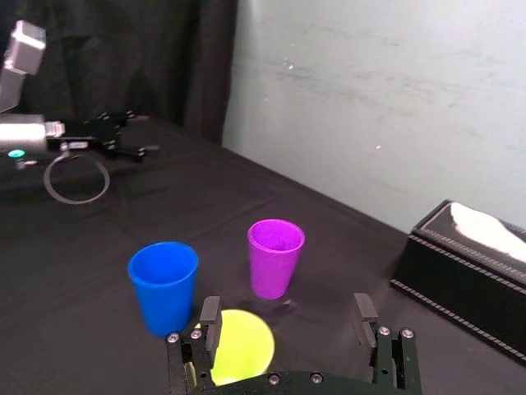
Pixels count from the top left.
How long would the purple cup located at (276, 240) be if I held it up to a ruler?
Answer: Around 9.5cm long.
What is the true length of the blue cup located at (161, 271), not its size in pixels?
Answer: My estimate is 9.5cm.
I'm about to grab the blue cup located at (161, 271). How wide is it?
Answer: 5.6cm or so.
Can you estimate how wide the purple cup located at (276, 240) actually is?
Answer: 5.4cm wide.
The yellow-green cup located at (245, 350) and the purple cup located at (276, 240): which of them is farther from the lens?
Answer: My answer is the purple cup.
